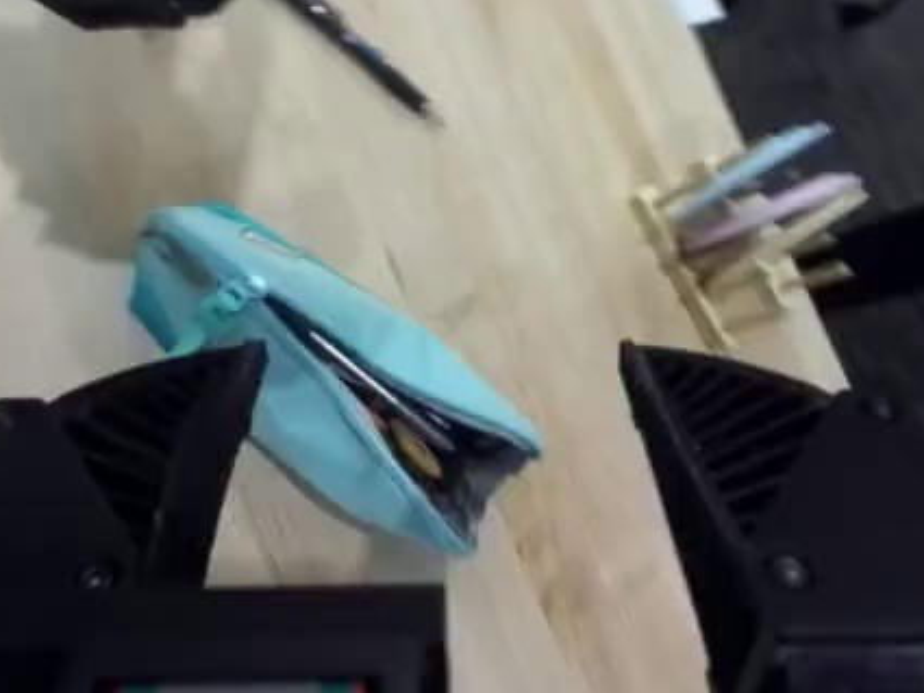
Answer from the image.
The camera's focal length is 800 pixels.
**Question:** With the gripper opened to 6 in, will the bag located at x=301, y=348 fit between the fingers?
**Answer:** yep

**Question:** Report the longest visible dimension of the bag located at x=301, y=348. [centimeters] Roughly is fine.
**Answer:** around 22 cm

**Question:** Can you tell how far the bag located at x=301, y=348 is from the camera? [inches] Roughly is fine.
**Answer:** around 14 in

